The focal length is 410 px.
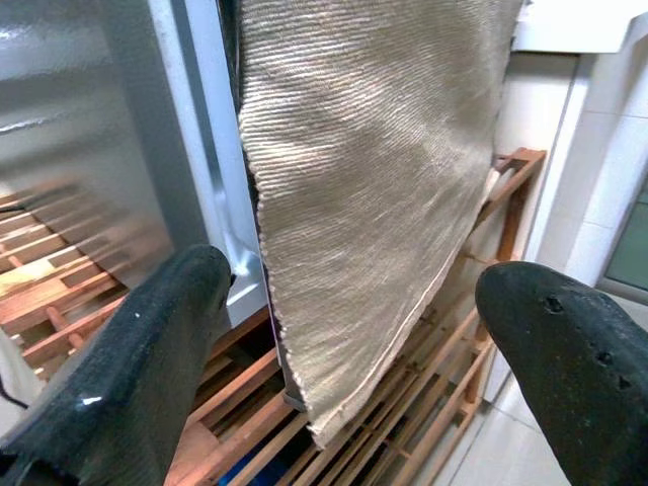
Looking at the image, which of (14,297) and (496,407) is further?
(496,407)

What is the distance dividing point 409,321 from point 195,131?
18.5 cm

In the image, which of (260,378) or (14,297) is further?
(14,297)

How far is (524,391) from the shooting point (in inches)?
3.39

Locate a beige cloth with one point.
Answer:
(375, 172)

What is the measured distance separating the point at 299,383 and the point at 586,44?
0.484m

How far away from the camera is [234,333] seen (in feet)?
0.895

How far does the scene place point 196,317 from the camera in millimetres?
82

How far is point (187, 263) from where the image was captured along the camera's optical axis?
8.4 centimetres

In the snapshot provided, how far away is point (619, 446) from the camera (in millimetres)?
60

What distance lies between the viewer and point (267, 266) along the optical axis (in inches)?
5.75

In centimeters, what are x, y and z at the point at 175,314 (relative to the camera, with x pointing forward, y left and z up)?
(7.0, 2.6, -1.3)

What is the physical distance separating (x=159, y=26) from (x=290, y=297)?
124 millimetres

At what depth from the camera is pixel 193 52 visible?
172 mm

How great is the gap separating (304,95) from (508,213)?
1.750 ft

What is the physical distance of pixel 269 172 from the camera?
0.125 metres

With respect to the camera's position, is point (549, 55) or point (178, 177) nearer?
point (178, 177)

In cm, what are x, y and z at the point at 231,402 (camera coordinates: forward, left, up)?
(23.8, 5.4, -9.8)
